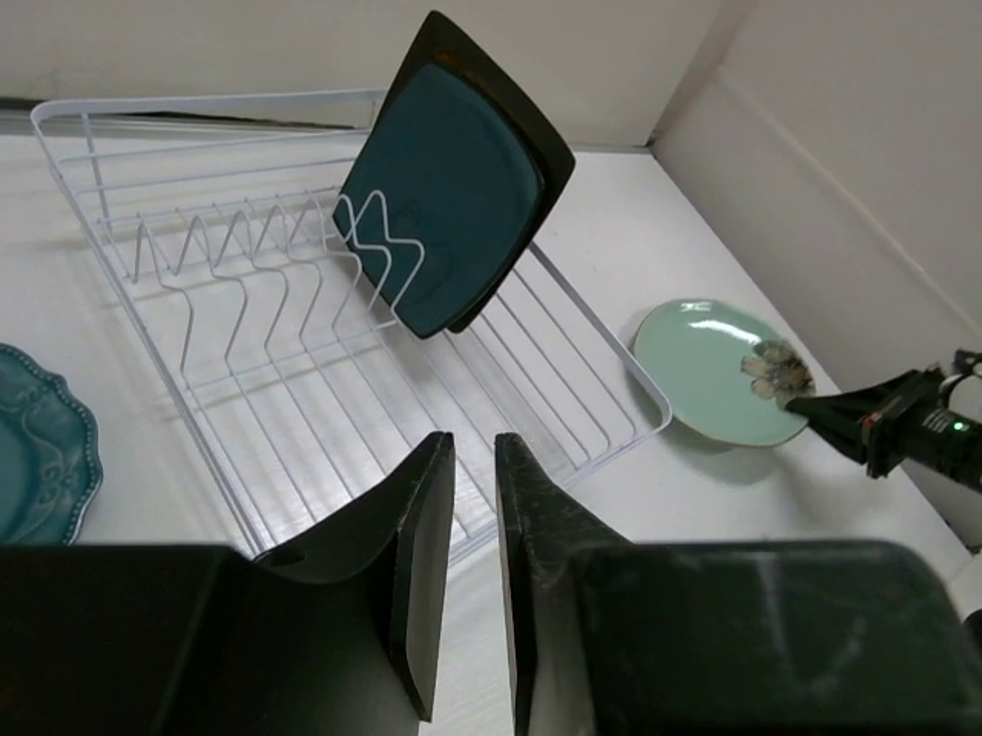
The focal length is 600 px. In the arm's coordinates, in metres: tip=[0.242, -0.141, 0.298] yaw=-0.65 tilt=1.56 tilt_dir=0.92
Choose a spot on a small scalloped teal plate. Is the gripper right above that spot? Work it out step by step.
Small scalloped teal plate: at (31, 462)
Going straight down, the gripper lands at: (312, 679)
Error right in the picture ≈ -0.188 m
Error up in the picture ≈ 0.101 m
Picture right, in the arm's axes = (cos(yaw), sin(yaw)) = (cos(-0.65), sin(-0.65)) = (0.796, -0.605)
Picture up, in the arm's axes = (-sin(yaw), cos(yaw)) = (0.605, 0.796)
Move = error right × picture right + error up × picture up = -0.188 × (0.796, -0.605) + 0.101 × (0.605, 0.796) = (-0.089, 0.194) m
Goal = tip + move = (0.242, -0.141) + (-0.089, 0.194) = (0.153, 0.053) m
Distance to move = √((-0.089)² + 0.194²) = 0.213 m
Lined up (within 0.02 m)? 0.213 ≥ 0.02, so no
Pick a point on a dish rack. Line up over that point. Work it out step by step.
Dish rack: at (309, 370)
Going straight down, the gripper lands at: (312, 679)
Error right in the picture ≈ -0.044 m
Error up in the picture ≈ 0.225 m
Picture right, in the arm's axes = (cos(yaw), sin(yaw)) = (cos(-0.65), sin(-0.65)) = (0.796, -0.605)
Picture up, in the arm's axes = (-sin(yaw), cos(yaw)) = (0.605, 0.796)
Move = error right × picture right + error up × picture up = -0.044 × (0.796, -0.605) + 0.225 × (0.605, 0.796) = (0.101, 0.206) m
Goal = tip + move = (0.242, -0.141) + (0.101, 0.206) = (0.343, 0.065) m
Distance to move = √(0.101² + 0.206²) = 0.229 m
Lined up to begin with (within 0.02 m)? 0.229 ≥ 0.02, so no
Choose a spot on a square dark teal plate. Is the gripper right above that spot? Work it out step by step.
Square dark teal plate: at (447, 201)
Going straight down, the gripper lands at: (312, 679)
Error right in the picture ≈ 0.027 m
Error up in the picture ≈ 0.325 m
Picture right, in the arm's axes = (cos(yaw), sin(yaw)) = (cos(-0.65), sin(-0.65)) = (0.796, -0.605)
Picture up, in the arm's axes = (-sin(yaw), cos(yaw)) = (0.605, 0.796)
Move = error right × picture right + error up × picture up = 0.027 × (0.796, -0.605) + 0.325 × (0.605, 0.796) = (0.218, 0.242) m
Goal = tip + move = (0.242, -0.141) + (0.218, 0.242) = (0.460, 0.101) m
Distance to move = √(0.218² + 0.242²) = 0.326 m
Lined up (within 0.02 m)? 0.326 ≥ 0.02, so no
